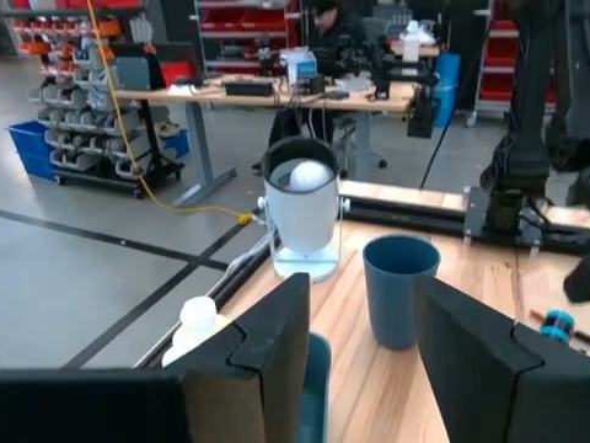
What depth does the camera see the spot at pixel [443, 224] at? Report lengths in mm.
Around 696 mm.

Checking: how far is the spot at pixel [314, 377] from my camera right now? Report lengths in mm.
It's about 387 mm away.

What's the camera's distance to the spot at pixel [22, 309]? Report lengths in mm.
Somewhere near 1932 mm.

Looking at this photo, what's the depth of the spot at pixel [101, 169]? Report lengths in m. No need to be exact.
I'd say 3.10 m.

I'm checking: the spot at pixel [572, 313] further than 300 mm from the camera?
yes

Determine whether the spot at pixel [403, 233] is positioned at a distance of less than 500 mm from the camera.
no

